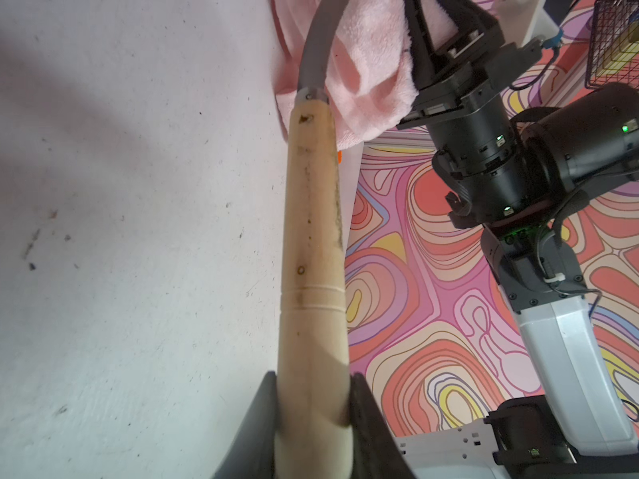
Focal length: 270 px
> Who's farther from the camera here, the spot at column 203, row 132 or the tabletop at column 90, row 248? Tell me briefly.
The spot at column 203, row 132 lies farther out.
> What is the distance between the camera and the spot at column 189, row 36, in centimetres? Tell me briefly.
Maybe 13.4 centimeters.
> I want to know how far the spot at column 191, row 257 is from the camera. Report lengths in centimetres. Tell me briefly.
16.2 centimeters from the camera.
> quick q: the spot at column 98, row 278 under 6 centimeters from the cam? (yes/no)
No.
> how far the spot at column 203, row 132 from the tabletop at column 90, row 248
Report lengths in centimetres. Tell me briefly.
The distance is about 8.4 centimeters.
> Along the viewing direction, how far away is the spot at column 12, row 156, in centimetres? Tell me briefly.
Around 7.7 centimeters.
